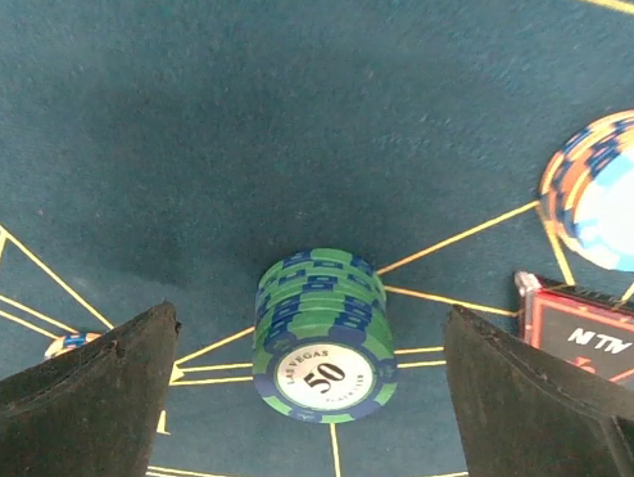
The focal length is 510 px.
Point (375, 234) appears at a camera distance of 15cm.
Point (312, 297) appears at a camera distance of 14cm.
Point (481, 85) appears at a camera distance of 12cm.
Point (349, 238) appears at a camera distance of 15cm.
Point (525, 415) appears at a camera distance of 9cm.
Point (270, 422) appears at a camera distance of 20cm.
